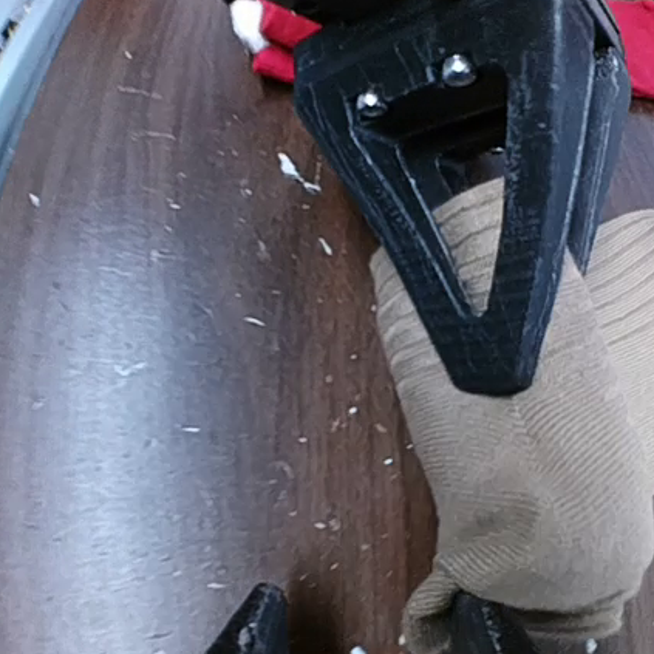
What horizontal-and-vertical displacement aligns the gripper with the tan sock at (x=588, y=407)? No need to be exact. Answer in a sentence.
In the wrist camera view, aligning the jaws with the tan sock at (x=588, y=407) takes a move of 4 cm right and 3 cm up.
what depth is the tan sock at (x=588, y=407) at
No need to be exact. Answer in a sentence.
The camera sees the tan sock at (x=588, y=407) at a depth of 10 cm.
